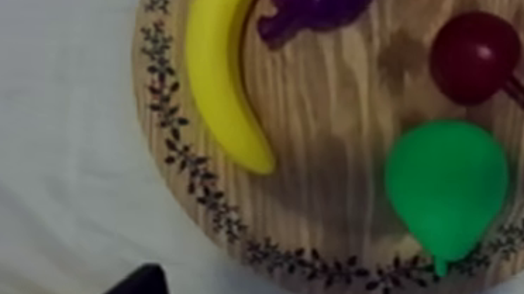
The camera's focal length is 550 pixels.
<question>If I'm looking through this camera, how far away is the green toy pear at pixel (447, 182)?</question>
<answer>29.6 cm</answer>
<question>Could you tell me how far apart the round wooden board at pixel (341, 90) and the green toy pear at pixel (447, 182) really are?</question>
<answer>9.7 cm</answer>
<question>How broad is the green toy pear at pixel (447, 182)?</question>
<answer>6.9 cm</answer>
